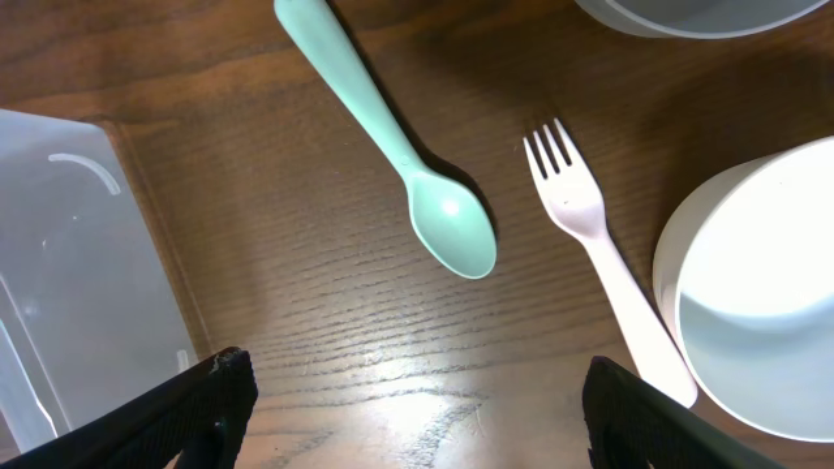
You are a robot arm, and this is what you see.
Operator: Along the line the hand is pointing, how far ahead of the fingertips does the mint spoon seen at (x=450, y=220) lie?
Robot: About 11.2 cm, forward only.
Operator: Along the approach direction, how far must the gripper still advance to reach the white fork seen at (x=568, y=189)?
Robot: That'd be 11.6 cm.
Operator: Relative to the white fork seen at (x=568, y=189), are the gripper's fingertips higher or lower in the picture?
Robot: The gripper's fingertips are lower in the picture.
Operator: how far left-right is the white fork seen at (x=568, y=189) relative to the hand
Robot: Something like 7.2 cm to the right.
